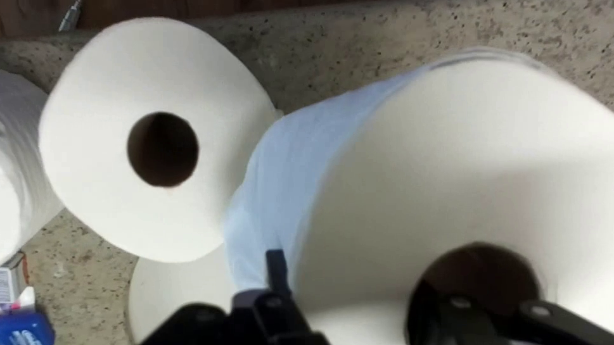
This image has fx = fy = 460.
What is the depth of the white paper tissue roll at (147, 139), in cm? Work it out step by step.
True span ≈ 13.0 cm
Edge pixels: (105, 238), (196, 28)
Span in pixels = sqrt((196 - 105)^2 + (238 - 28)^2) = 229 px
Depth = focal length * true span / span in pixels = 460 * 13.0 / 229 = 26.1 cm
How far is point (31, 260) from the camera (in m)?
0.412
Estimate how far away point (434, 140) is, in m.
0.125
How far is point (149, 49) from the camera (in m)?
0.241
